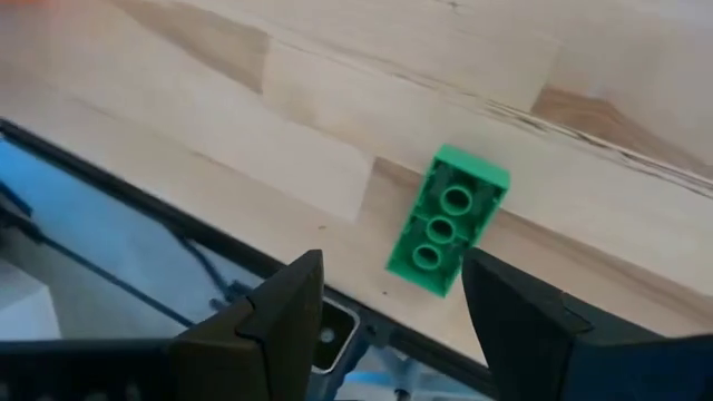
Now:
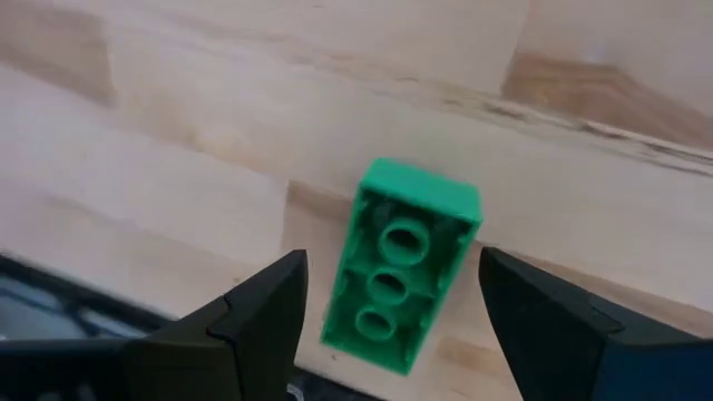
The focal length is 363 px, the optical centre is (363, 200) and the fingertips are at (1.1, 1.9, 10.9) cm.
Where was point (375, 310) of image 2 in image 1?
[429, 246]
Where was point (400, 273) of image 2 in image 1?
[449, 221]
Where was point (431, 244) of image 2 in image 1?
[473, 203]
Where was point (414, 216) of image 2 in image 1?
[465, 183]
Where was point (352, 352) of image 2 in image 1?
[407, 277]
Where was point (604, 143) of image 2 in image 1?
[594, 149]
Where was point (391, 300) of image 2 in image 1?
[441, 240]
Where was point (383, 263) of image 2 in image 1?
[439, 213]
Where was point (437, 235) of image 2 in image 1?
[477, 197]
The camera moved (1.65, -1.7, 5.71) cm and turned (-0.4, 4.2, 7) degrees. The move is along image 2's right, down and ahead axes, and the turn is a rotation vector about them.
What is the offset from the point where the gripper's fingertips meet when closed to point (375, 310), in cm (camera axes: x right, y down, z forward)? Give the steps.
Same point in image 1: (429, 246)
Lens distortion: small
Without the rotation = (429, 246) rotated by (0.4, -4.2, -7) degrees = (407, 236)
Shift in y = 236 − 310 = -74 px
Pixels from centre = 236 − 200 = 36 px
Depth = (focal length × move down − pixels from centre × move ahead) ÷ shift = (363 × (-1.7) − 36 × 5.71) ÷ (-74) = (-617.1 − 205.56) ÷ (-74) = -822.66 ÷ (-74) = 11.1 cm
Right of the camera = (x − centre x) × depth ÷ focal length = (375 − 363) × 11.1 ÷ 363 = 0.4 cm
Down from the camera = (y − centre y) × depth ÷ focal length = (310 − 200) × 11.1 ÷ 363 = 3.4 cm
Offset = (right, down, depth) − fingertips = (0.4, 3.4, 11.1) − (1.1, 1.9, 10.9) = (-0.7, 1.5, 0.2) cm
Would closing now pinch that exact spot? maybe
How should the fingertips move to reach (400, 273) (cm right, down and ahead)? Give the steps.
Same point in image 1: (449, 221)
Lens distortion: small
Without the rotation = (449, 221) rotated by (0.4, -4.2, -7) degrees = (423, 209)
Shift in y = 209 − 273 = -64 px
Pixels from centre = 209 − 200 = 9 px
Depth = (focal length × move down − pixels from centre × move ahead) ÷ shift = (363 × (-1.7) − 9 × 5.71) ÷ (-64) = (-617.1 − 51.39) ÷ (-64) = -668.49 ÷ (-64) = 10.4 cm
Right of the camera = (x − centre x) × depth ÷ focal length = (400 − 363) × 10.4 ÷ 363 = 1.1 cm
Down from the camera = (y − centre y) × depth ÷ focal length = (273 − 200) × 10.4 ÷ 363 = 2.1 cm
Offset = (right, down, depth) − fingertips = (1.1, 2.1, 10.4) − (1.1, 1.9, 10.9) = (0.0, 0.2, -0.5) cm
Would closing now pinch that exact spot? yes
